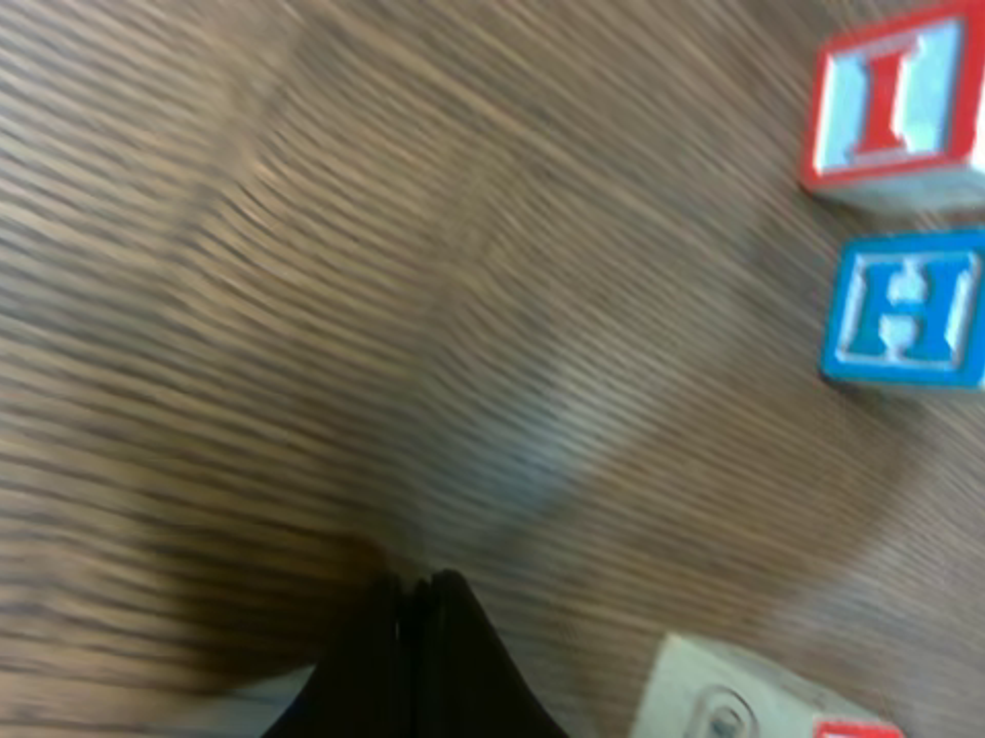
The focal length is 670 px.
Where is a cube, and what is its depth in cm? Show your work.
Position in the image: (955, 300)
Edges: (941, 388), (960, 231)
Size in the image = sqrt((960 - 941)^2 + (388 - 231)^2) = 158 px
True size: about 3.0 cm
Distance = focal length * true size / size in the image = 670 * 3.0 / 158 = 12.7 cm
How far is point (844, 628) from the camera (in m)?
0.16
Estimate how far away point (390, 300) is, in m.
0.09
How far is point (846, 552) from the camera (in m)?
0.16
